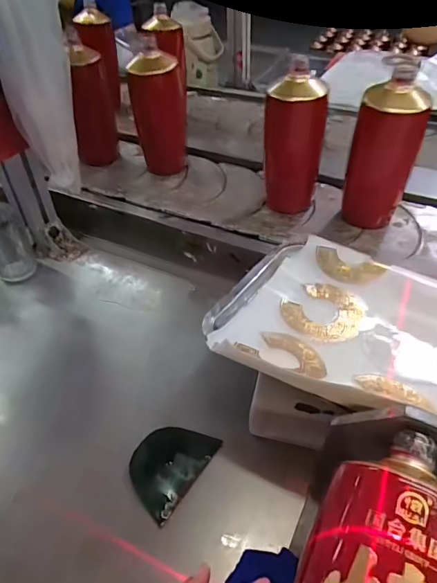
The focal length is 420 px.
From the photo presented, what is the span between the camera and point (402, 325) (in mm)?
428

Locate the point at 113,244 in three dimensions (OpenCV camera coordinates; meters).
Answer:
(-0.161, -0.073, 0.647)

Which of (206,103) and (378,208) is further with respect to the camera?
(206,103)

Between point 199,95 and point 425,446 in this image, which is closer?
point 425,446

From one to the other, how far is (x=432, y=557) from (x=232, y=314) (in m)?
0.268

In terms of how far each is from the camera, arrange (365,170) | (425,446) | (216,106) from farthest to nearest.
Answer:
1. (216,106)
2. (365,170)
3. (425,446)

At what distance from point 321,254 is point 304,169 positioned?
153 mm

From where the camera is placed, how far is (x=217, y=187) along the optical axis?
682mm

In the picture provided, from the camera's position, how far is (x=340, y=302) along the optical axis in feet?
1.489

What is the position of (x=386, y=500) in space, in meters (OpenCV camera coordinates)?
(0.084, 0.105, 0.212)

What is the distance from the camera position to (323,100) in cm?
53.2

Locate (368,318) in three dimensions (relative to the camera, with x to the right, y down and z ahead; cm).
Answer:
(15.6, 2.8, 43.6)

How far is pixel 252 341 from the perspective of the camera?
40.4 centimetres

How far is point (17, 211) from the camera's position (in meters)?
0.576

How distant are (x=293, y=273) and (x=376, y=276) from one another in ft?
0.297

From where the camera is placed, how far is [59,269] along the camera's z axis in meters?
0.592

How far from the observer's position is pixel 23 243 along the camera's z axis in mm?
556

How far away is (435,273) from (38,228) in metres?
0.528

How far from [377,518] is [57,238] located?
537 mm

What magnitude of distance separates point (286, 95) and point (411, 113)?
0.148 meters

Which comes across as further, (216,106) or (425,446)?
(216,106)

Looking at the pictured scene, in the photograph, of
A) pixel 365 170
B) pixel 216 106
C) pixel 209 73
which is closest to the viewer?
pixel 365 170

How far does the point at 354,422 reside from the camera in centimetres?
28.8
